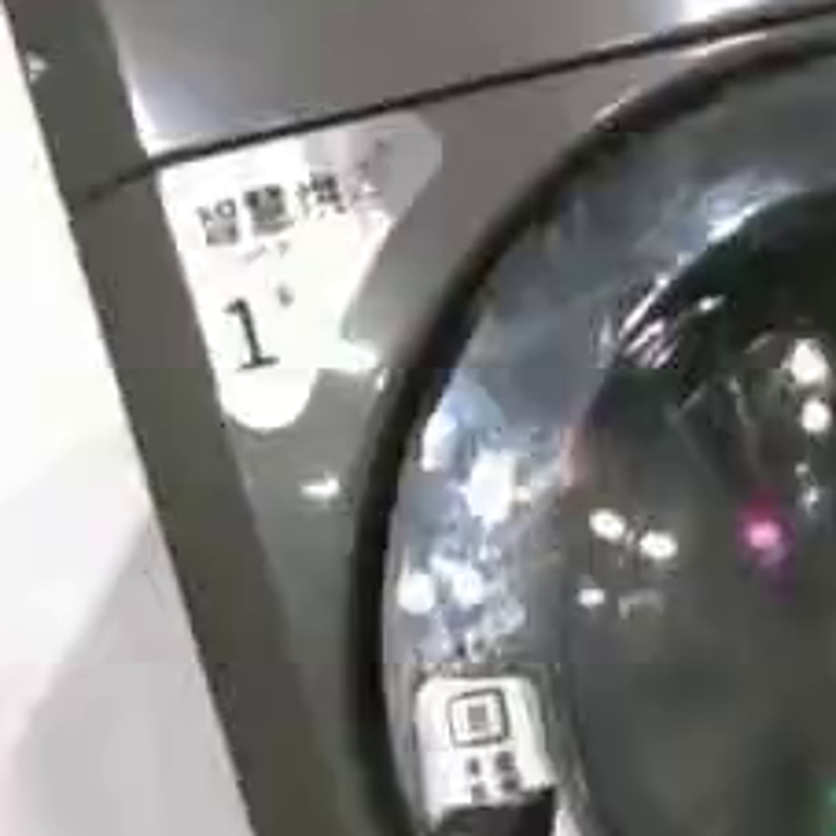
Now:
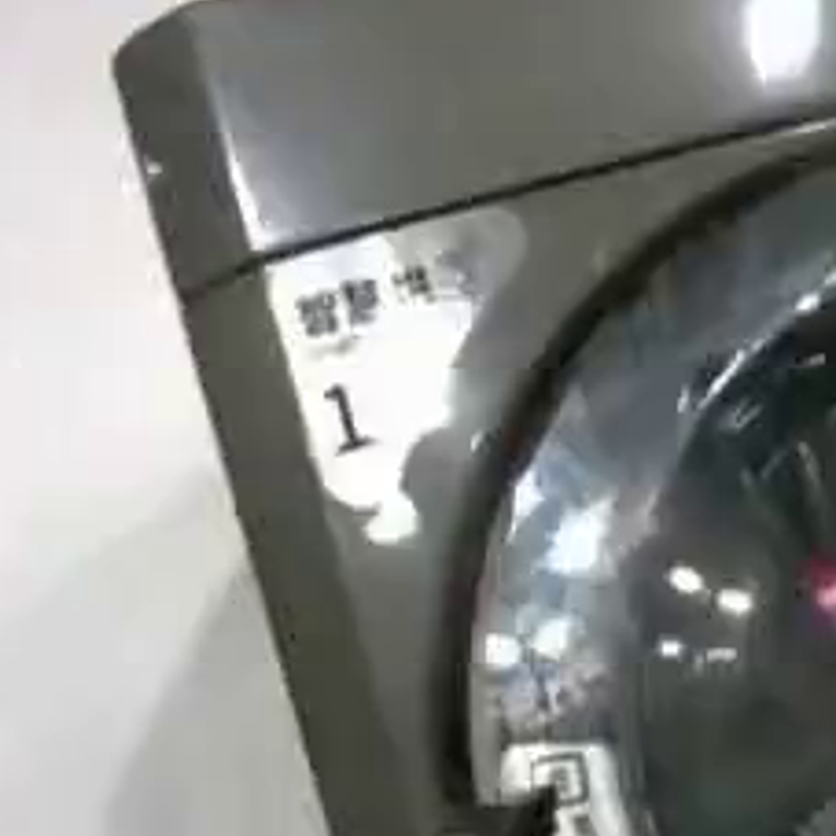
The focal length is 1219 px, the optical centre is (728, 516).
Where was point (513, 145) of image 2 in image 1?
[428, 48]
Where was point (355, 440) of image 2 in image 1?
[259, 357]
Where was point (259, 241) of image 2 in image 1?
[153, 145]
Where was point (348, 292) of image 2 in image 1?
[250, 201]
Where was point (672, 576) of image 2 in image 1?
[592, 519]
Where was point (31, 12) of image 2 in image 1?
out of view
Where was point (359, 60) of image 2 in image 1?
out of view
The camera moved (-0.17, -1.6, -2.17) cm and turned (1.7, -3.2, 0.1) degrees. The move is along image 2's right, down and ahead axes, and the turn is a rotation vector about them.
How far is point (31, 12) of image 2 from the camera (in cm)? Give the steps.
In image 1: out of view, so can't triangulate
Depth ≈ 122.8 cm
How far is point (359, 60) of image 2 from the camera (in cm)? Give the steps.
In image 1: out of view, so can't triangulate
Depth ≈ 54.4 cm
